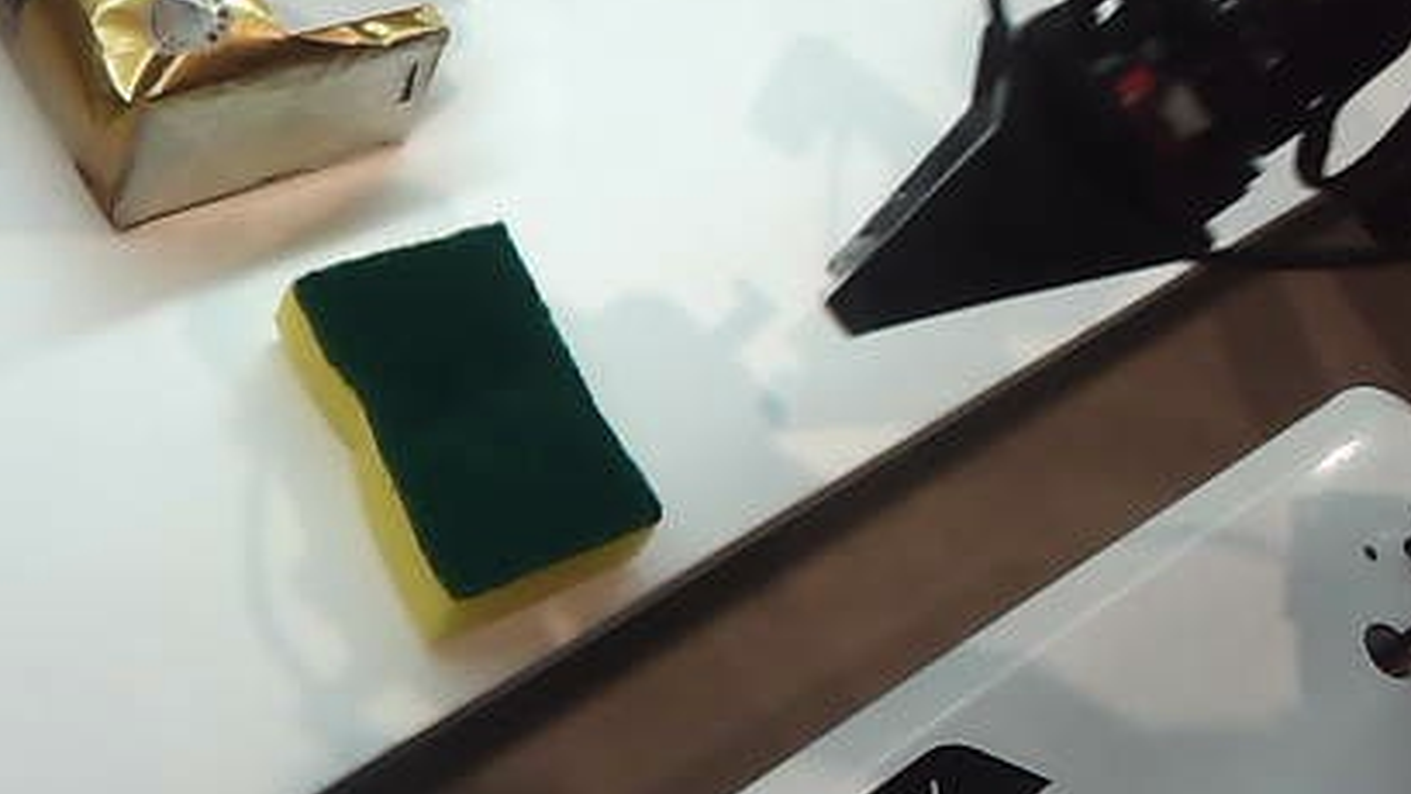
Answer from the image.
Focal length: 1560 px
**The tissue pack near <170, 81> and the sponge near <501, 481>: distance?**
13.7 cm

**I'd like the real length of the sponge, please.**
10.5 cm

